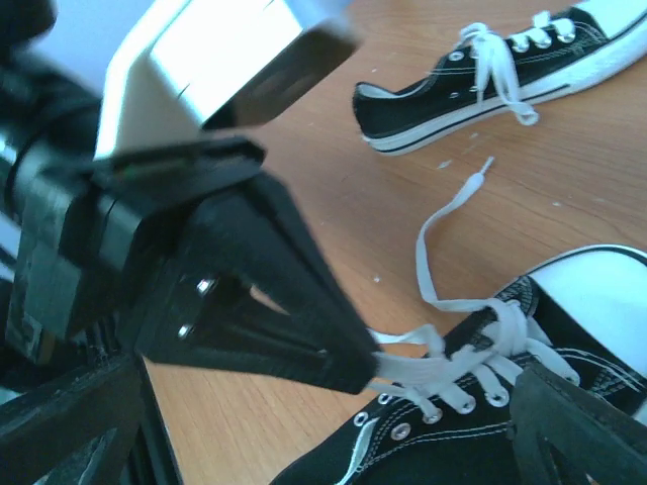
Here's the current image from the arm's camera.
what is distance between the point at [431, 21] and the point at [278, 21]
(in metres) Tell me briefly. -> 0.504 metres or so.
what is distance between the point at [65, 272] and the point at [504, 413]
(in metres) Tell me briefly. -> 0.187 metres or so.
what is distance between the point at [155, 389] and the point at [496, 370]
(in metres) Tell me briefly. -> 0.289 metres or so.
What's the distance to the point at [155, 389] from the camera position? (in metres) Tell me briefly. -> Maybe 0.345 metres.
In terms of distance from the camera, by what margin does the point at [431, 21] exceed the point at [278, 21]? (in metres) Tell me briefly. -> Just about 0.420 metres.
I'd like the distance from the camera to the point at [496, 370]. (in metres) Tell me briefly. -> 0.183 metres or so.
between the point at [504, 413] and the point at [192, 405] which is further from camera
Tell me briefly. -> Farther: the point at [192, 405]
